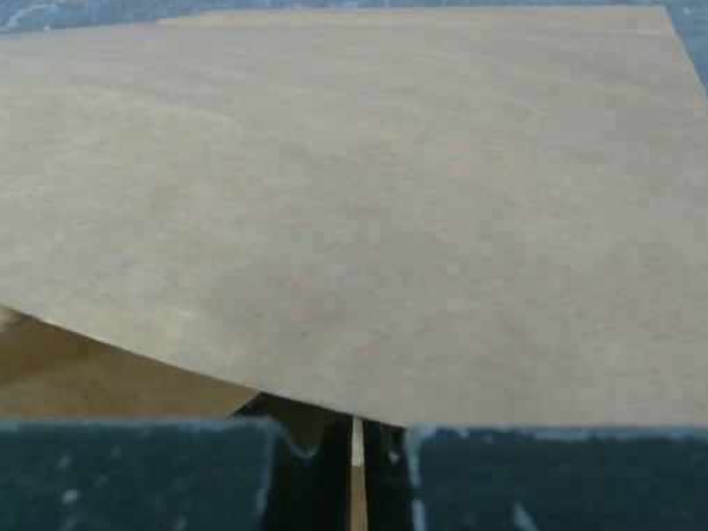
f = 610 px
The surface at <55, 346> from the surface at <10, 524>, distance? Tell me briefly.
approx 20.7 centimetres
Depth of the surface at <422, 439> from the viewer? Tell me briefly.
Close to 3.5 centimetres.
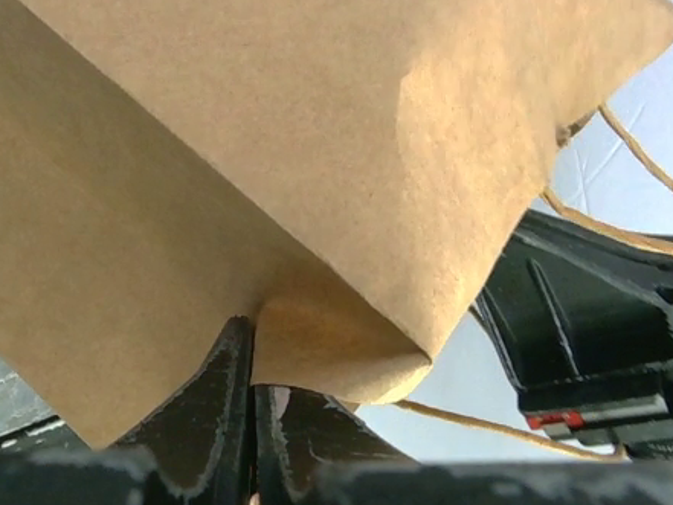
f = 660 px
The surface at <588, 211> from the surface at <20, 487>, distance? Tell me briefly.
approx 75.8 centimetres
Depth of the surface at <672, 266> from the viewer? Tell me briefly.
Close to 24.9 centimetres.
